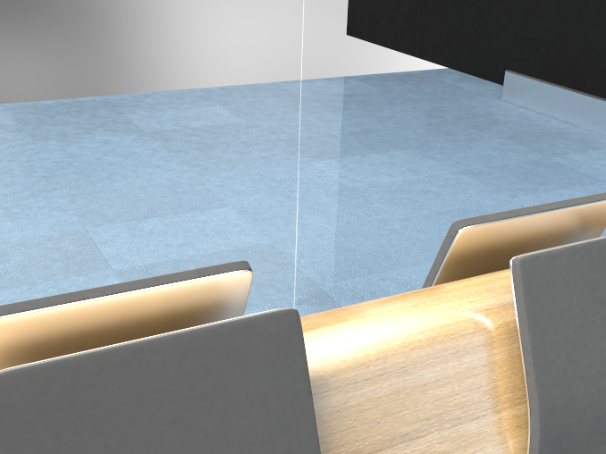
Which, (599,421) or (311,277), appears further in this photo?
(311,277)

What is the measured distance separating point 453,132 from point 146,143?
213 cm

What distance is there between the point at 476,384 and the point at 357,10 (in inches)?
312

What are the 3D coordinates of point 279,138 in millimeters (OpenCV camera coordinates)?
(-158, -588, 5289)

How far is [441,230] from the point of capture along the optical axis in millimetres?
3939

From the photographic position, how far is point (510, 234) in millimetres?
1774

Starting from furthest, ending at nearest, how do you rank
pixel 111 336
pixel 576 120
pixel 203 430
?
pixel 576 120, pixel 111 336, pixel 203 430

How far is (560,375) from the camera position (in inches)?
61.4

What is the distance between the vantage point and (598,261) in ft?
5.28

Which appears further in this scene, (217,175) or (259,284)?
(217,175)

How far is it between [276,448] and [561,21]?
5793 millimetres

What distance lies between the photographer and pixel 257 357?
1279 mm

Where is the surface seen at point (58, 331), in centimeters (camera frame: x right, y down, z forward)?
(-41, 18, 135)

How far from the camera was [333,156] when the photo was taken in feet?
16.3

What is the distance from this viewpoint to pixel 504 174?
4760 mm

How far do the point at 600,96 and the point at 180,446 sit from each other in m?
5.61

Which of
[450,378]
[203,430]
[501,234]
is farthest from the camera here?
[501,234]

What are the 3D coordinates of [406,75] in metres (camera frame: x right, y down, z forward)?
(0.95, -1.40, 7.28)

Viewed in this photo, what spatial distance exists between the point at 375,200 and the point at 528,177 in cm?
106

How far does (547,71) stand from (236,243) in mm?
3899

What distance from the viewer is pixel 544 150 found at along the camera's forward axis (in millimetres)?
5245

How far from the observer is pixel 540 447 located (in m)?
1.55

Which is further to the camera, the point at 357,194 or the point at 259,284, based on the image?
the point at 357,194
